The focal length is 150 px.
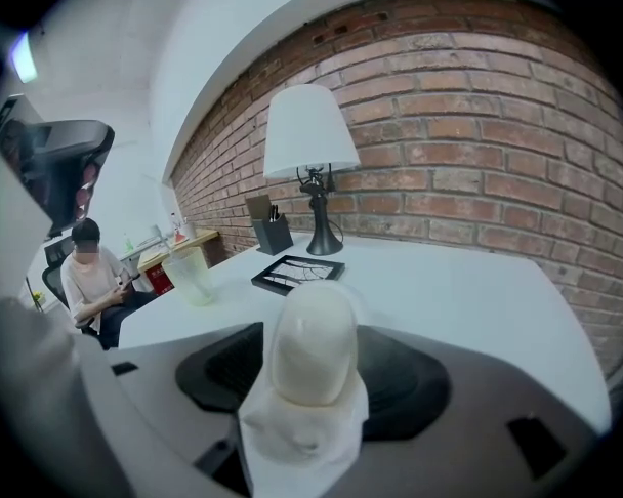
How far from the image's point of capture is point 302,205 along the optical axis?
521 mm

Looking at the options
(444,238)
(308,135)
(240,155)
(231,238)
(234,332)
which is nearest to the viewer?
(234,332)

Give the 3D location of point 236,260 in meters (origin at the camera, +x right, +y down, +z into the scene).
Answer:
(-0.216, 0.033, 0.421)

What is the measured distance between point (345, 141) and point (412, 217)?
23.8 cm

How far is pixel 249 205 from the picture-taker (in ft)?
1.328

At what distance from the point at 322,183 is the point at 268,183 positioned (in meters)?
0.325

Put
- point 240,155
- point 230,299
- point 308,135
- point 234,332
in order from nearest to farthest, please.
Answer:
point 234,332 < point 308,135 < point 230,299 < point 240,155

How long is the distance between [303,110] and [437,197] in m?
0.331

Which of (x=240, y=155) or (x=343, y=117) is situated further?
(x=240, y=155)

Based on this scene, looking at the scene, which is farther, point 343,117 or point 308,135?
point 343,117

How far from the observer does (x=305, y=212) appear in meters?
0.526

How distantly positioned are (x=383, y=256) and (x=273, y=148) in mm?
318

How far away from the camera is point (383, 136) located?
0.986 ft

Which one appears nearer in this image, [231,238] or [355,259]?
[355,259]

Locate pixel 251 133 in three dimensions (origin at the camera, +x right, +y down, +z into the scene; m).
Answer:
(-0.240, -0.460, 0.518)

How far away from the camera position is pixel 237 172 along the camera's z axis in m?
0.658

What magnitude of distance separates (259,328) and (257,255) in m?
0.364

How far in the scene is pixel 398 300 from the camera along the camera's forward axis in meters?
0.209

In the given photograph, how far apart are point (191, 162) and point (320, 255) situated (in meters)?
1.296

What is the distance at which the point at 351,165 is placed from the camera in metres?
0.296

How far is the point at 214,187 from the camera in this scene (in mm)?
836

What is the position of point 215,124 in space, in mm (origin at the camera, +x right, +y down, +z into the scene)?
(-505, -655, 616)

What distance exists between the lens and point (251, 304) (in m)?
0.248
